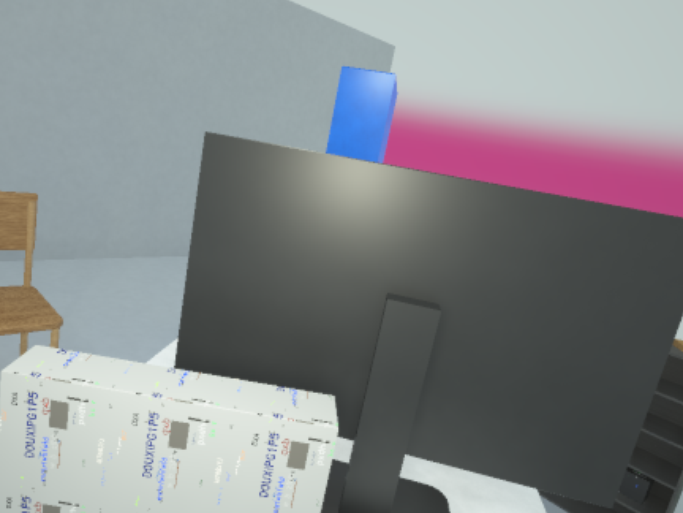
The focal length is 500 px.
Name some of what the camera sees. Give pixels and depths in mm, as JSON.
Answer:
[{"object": "box", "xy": [160, 478], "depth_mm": 415}, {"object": "monitor", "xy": [505, 349], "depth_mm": 547}]

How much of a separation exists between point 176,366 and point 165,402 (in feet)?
0.634

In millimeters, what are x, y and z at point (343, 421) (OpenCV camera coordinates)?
(1, 192, 580)

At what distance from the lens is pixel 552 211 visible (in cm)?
51.7

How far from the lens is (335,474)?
0.656 meters

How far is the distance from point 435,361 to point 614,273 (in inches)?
7.73

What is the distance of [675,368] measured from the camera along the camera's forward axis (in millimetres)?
2008

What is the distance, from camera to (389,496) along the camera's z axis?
22.17 inches

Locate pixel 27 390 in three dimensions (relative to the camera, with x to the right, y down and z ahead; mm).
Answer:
(-261, 112, 389)

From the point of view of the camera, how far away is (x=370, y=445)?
0.553 m

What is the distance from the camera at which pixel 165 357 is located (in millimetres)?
884

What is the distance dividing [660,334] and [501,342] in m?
0.148

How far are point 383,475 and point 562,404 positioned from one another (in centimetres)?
20.5

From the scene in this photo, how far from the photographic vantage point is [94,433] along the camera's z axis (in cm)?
40.2

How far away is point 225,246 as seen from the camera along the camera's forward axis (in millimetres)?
551
